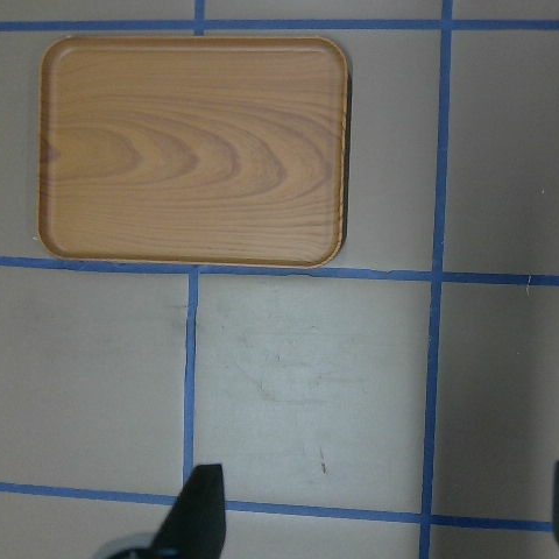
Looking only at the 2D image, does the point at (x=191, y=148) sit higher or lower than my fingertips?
higher
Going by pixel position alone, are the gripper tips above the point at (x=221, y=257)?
no
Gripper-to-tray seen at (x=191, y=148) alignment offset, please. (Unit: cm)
left 16.3cm, up 14.9cm
